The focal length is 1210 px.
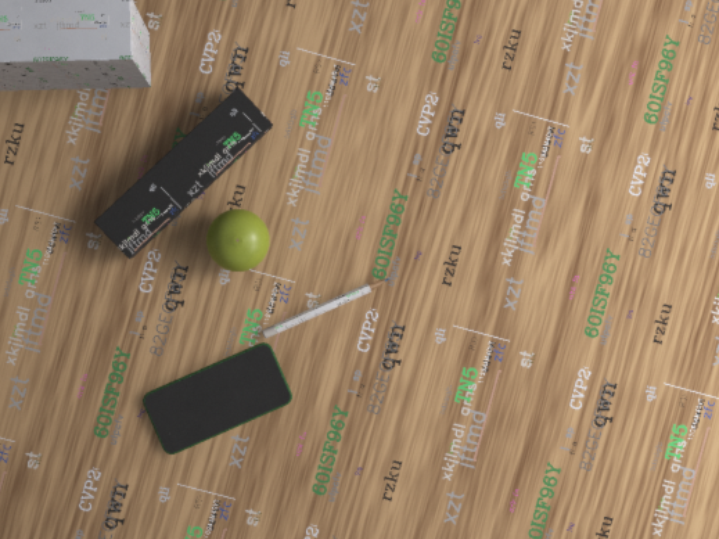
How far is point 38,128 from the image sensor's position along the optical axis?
1205 millimetres

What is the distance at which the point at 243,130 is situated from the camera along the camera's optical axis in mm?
1187

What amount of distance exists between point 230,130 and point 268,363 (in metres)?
0.237

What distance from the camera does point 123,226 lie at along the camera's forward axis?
117.9 centimetres

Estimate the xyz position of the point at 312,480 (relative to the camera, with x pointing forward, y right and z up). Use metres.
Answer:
(1.240, -0.048, -0.215)

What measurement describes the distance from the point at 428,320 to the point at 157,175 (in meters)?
0.312

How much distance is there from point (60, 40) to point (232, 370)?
1.249 ft

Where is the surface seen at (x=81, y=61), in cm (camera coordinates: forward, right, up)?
(102.3, -23.7, 17.7)

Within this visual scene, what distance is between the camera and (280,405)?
122.6 cm

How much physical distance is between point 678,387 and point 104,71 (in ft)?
2.176

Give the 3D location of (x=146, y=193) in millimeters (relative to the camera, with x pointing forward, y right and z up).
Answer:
(1180, -209, 74)

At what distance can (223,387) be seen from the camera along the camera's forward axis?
4.005ft

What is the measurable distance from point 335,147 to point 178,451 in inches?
13.63

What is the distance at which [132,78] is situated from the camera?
3.739 ft

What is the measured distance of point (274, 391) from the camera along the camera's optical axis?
1.225 m

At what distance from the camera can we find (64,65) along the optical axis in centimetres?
104.4

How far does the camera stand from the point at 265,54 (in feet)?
4.014
